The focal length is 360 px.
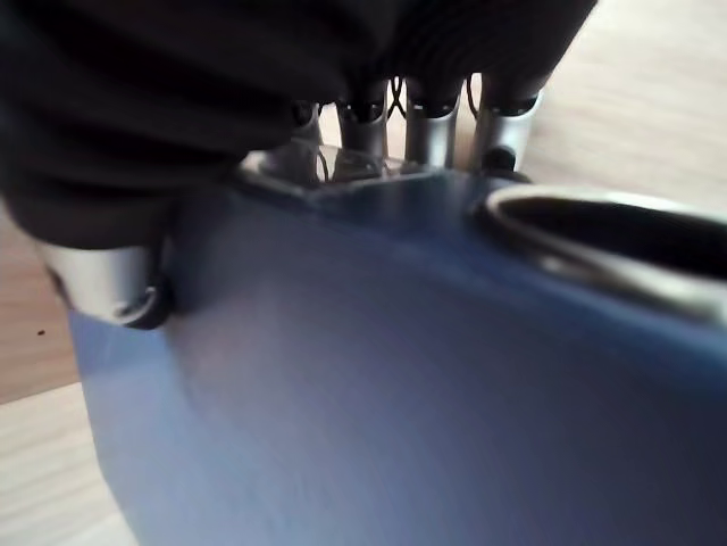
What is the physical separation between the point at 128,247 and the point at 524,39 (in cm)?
8.8

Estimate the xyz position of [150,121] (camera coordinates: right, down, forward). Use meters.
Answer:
(-0.028, -0.024, 0.052)

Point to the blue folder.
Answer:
[398, 377]

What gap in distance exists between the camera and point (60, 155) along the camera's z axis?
0.175 feet

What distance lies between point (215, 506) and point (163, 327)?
5.9cm

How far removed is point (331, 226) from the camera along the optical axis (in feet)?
0.202

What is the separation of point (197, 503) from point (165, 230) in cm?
9.3

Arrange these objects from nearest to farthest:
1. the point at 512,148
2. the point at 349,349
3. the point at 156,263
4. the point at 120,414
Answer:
the point at 349,349 < the point at 156,263 < the point at 512,148 < the point at 120,414

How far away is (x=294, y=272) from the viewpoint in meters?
0.069

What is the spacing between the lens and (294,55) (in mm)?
50

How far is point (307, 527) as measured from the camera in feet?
0.287

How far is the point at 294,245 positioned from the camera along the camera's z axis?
6.8 cm

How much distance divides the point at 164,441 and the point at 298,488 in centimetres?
6.7

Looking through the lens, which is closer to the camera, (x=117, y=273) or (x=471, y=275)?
(x=471, y=275)

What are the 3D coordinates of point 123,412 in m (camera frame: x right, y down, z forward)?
(-0.089, 0.048, 0.143)

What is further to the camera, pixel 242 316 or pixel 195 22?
pixel 242 316

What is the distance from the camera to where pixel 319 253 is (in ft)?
0.211

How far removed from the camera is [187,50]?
46 millimetres
